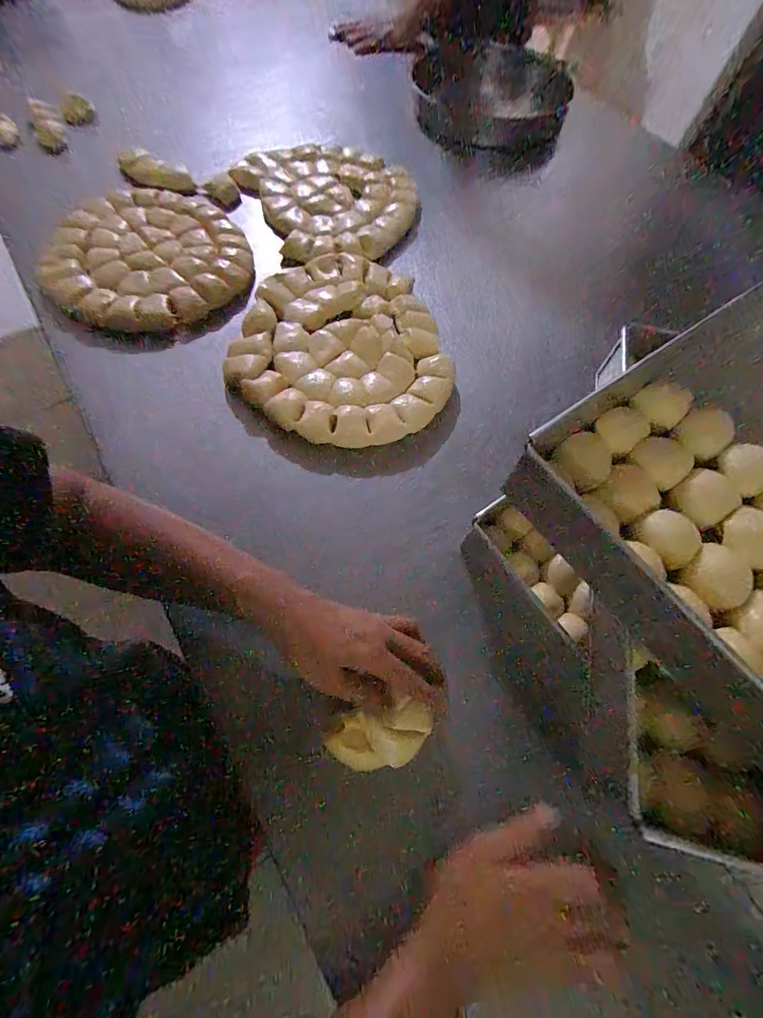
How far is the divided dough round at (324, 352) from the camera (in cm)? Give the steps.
Edges: (222, 368), (455, 369)
True span ≈ 29.3 cm
Span in the image = √((455 - 222)² + (369 - 368)²) = 233 px
Focal length ≈ 400 px
Depth = focal length · true span / span in the image = 400 · 29.3 / 233 = 50.3 cm
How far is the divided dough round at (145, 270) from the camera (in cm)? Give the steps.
Edges: (36, 265), (253, 264)
True span ≈ 29.9 cm
Span in the image = √((253 - 36)² + (265 - 264)²) = 217 px
Depth = focal length · true span / span in the image = 400 · 29.9 / 217 = 55.1 cm
